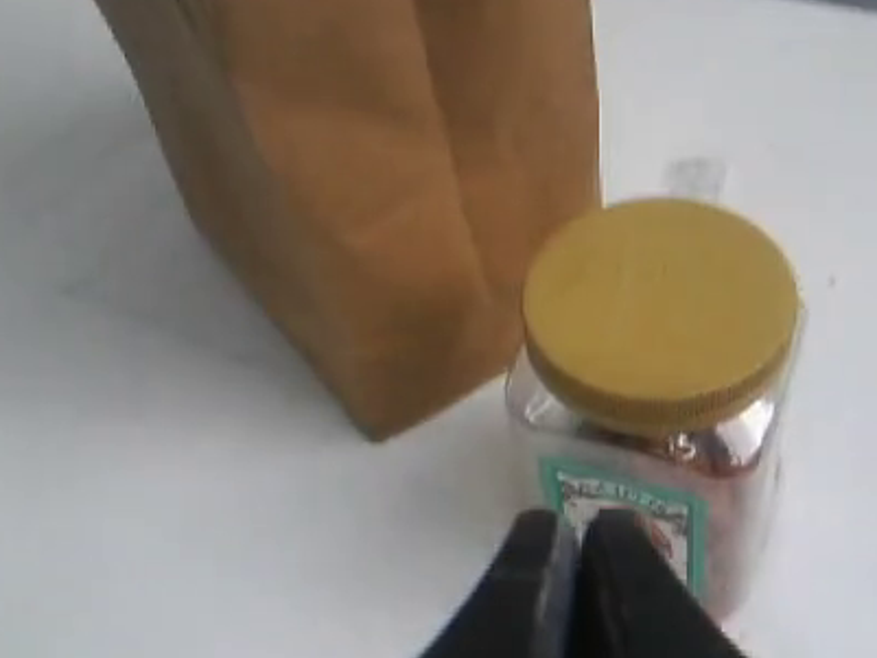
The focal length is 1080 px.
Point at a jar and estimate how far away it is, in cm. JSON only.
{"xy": [663, 304], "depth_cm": 36.1}
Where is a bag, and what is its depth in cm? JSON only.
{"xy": [357, 42], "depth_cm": 37.1}
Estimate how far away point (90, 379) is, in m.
0.568
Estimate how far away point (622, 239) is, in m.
0.382
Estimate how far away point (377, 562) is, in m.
0.487
